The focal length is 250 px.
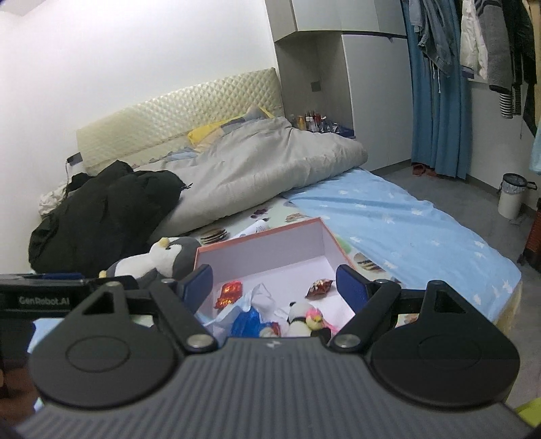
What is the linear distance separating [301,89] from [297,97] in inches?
3.11

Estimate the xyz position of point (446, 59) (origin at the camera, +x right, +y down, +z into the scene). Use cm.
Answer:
(85.2, -74.3, 86.0)

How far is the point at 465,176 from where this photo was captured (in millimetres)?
1752

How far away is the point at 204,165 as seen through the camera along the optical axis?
1122 millimetres

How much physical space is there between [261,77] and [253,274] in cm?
176.1

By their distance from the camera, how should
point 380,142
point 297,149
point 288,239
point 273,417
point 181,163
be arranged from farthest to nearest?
point 380,142
point 181,163
point 297,149
point 288,239
point 273,417

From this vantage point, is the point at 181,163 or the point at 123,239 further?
the point at 181,163

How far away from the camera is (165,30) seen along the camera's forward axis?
153.8cm

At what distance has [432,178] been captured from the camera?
1.934 m

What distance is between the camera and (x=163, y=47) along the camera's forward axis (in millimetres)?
1595

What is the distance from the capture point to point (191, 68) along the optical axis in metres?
1.749

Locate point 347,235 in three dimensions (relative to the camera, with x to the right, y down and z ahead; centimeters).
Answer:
(20.2, 7.5, 67.8)

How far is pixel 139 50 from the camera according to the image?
153.6 cm

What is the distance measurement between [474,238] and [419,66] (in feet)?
6.200

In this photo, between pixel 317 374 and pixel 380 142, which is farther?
pixel 380 142

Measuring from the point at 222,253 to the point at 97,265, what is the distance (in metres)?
0.436

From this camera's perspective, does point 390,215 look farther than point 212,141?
No

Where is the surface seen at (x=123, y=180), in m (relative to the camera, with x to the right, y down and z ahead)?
(-0.510, -0.094, 0.738)

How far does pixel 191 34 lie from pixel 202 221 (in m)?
1.751

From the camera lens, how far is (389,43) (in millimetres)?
1590

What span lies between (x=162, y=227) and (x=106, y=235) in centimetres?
19.1

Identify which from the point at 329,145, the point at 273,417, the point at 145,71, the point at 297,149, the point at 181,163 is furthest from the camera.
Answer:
the point at 145,71

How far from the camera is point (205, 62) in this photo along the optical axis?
176.2cm
